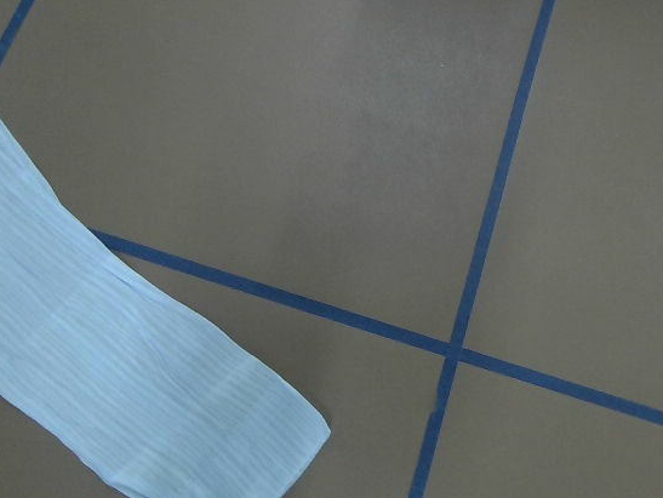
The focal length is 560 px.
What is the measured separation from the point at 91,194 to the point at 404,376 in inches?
10.39

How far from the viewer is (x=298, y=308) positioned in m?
0.41

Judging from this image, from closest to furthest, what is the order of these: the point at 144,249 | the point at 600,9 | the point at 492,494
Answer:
the point at 492,494
the point at 144,249
the point at 600,9

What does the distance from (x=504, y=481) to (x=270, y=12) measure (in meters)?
0.40

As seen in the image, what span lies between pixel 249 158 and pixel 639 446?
353 mm

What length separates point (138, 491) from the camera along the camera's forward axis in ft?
1.23

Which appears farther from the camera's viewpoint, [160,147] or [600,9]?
[600,9]

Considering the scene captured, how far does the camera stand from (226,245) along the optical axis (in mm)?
414

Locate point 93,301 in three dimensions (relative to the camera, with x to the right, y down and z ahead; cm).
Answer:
(-16.7, 3.7, 40.2)

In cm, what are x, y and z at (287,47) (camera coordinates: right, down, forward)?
(-3.5, -16.1, 44.8)

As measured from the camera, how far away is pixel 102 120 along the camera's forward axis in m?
0.43

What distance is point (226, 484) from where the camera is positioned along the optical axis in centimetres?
37.6

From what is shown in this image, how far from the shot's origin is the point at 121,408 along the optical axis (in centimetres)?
38.6

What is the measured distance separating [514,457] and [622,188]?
0.726ft

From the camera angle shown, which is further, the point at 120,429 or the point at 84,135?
the point at 84,135

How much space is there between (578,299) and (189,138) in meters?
0.32

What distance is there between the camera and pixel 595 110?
1.453 feet

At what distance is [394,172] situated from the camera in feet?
1.41

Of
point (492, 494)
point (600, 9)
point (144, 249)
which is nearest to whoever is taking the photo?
point (492, 494)

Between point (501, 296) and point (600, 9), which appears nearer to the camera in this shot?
point (501, 296)

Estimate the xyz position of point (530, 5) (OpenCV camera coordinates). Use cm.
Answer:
(16.7, -20.5, 46.1)

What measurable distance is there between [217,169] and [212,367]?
0.15 metres

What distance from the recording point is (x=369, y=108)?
1.441ft
